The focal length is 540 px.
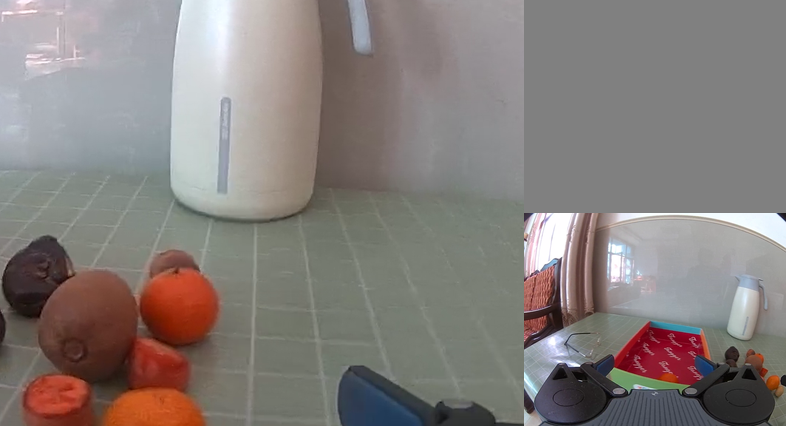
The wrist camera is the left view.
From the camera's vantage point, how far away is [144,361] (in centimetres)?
23.3

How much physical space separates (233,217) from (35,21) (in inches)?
12.00

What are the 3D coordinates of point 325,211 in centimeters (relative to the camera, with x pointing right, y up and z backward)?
(5.7, 0.1, -48.9)

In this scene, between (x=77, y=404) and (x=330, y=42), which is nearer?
(x=77, y=404)

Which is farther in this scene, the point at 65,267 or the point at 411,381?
the point at 65,267

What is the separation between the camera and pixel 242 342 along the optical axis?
11.52 inches

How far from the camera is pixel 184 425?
18.5cm

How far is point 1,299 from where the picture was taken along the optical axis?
0.305 metres

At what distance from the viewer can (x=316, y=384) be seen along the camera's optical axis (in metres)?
0.264

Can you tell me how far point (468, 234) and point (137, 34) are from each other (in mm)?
371

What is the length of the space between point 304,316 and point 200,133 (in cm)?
18.3

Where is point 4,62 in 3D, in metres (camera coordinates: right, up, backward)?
(-0.274, 0.169, -0.536)

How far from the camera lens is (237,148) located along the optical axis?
0.428 m

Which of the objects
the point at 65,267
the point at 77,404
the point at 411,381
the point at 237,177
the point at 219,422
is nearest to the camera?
the point at 77,404

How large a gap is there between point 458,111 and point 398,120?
67 millimetres

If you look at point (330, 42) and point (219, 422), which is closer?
point (219, 422)

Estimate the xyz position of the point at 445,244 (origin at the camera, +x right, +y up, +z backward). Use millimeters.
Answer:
(153, -24, -439)

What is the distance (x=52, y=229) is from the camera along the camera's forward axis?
0.410m

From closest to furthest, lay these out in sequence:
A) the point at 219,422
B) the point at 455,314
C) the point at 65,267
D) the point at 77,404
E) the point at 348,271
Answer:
the point at 77,404
the point at 219,422
the point at 65,267
the point at 455,314
the point at 348,271

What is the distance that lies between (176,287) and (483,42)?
1.416ft

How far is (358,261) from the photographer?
0.399m

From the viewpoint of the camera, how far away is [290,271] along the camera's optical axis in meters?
0.374

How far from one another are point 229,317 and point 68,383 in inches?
4.79
